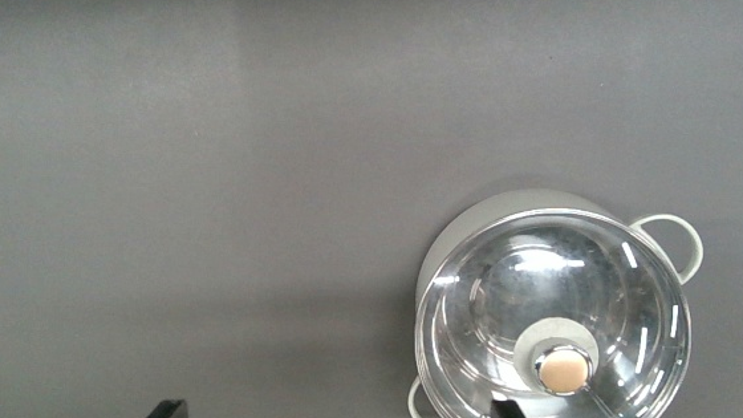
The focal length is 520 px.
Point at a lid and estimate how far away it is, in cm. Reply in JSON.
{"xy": [561, 331], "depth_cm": 42.2}
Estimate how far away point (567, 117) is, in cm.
54.8
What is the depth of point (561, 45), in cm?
53.4
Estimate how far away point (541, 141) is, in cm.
55.6
